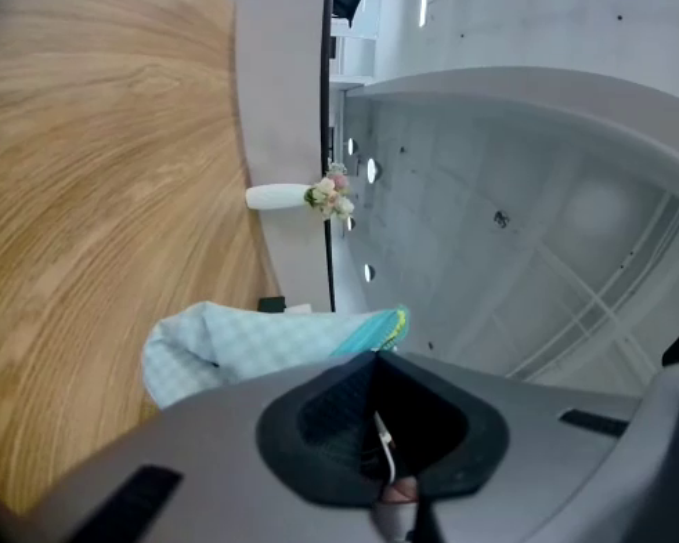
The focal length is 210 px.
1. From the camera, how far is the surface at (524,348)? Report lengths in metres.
Looks like 2.129 metres.
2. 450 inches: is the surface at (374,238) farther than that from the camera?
no
